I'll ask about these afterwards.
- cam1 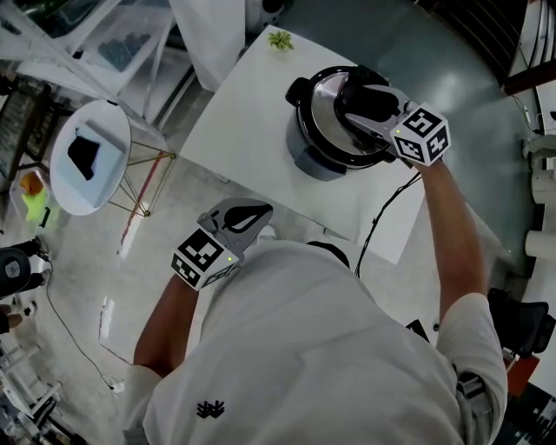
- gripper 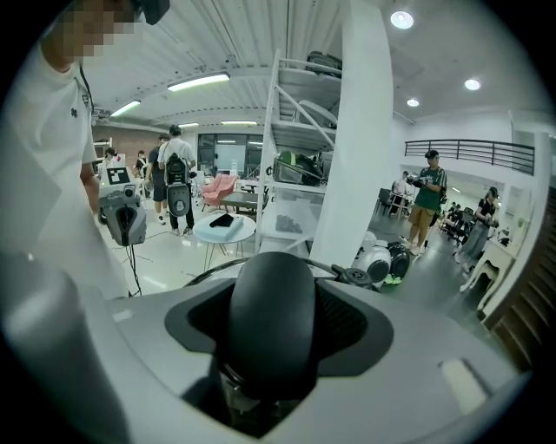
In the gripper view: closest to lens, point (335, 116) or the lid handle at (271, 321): the lid handle at (271, 321)
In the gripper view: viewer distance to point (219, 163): 5.56 m
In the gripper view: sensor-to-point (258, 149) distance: 5.23 m
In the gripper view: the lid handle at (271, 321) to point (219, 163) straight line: 6.69 m
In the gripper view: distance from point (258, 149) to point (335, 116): 4.81 m
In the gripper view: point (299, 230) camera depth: 1.15 m
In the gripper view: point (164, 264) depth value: 1.28 m
